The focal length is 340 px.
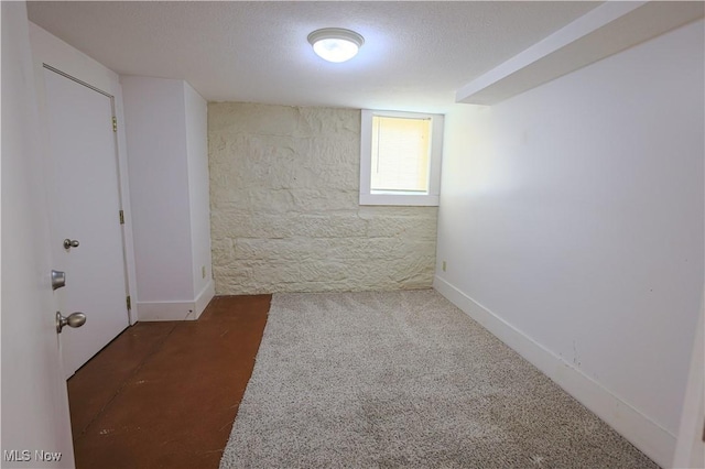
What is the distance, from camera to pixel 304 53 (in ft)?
6.98

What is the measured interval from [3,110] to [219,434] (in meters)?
1.61

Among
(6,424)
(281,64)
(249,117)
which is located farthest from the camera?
(249,117)

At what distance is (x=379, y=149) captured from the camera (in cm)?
385

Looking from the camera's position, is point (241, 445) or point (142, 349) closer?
point (241, 445)

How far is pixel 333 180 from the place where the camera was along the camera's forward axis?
12.4 ft

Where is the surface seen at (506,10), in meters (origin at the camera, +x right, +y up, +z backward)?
(0.72, 1.05, -1.58)

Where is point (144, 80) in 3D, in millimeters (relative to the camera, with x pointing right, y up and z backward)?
(-1690, 1251, -2738)

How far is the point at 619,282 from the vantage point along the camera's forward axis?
5.84ft

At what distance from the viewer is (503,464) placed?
1531 mm

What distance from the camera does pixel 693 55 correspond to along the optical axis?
1437 mm

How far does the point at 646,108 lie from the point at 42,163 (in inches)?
94.6

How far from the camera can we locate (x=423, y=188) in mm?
4035

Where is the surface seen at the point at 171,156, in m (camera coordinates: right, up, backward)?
(-1.55, 0.66, -2.88)

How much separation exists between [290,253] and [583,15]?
311cm

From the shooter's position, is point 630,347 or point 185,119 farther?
point 185,119

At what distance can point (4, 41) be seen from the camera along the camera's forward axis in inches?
28.3

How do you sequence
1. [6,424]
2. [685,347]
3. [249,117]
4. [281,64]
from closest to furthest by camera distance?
[6,424] < [685,347] < [281,64] < [249,117]

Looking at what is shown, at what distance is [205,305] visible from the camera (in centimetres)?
339

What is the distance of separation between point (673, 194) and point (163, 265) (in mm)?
3487

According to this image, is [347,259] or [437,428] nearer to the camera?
[437,428]

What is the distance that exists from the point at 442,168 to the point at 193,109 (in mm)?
2664

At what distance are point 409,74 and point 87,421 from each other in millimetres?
2937
